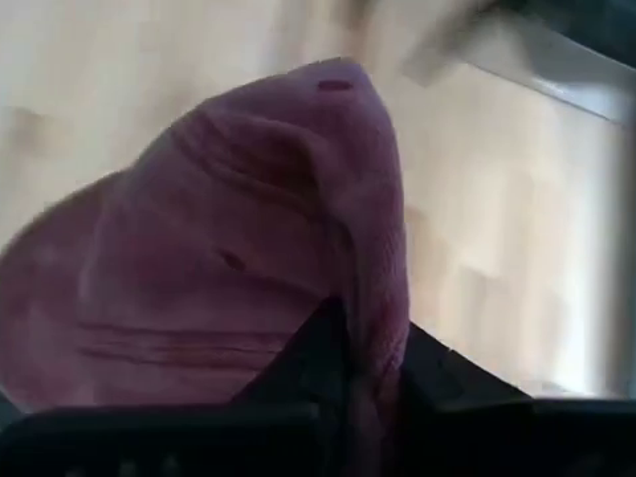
- distance camera to the point at (543, 367): 44 centimetres
- viewer distance to the point at (596, 106): 50 centimetres
- camera distance the point at (531, 184) minus the point at (547, 406): 42 centimetres
- sensor-to-point at (616, 341) distance: 47 centimetres
